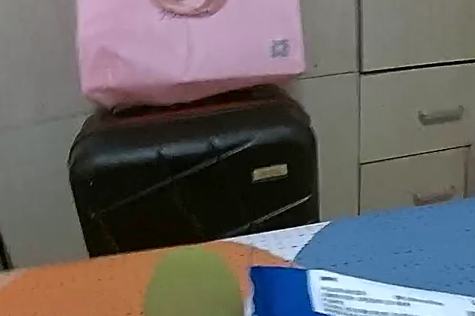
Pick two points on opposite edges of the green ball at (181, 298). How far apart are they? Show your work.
Real size ~ 4.0 cm
Opposite edges: (144, 315), (234, 275)
Apparent size = sqrt((234 - 144)**2 + (315 - 275)**2) = 98 px
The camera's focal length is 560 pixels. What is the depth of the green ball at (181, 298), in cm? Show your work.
Depth = focal length * real size / apparent size = 560 * 4.0 / 98 = 22.9 cm
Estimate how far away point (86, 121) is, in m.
0.833
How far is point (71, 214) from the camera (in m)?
0.966
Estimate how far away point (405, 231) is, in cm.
30.2
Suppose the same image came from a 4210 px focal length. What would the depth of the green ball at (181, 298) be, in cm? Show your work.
Depth = focal length * real size / apparent size = 4210 * 4.0 / 98 = 171.8 cm
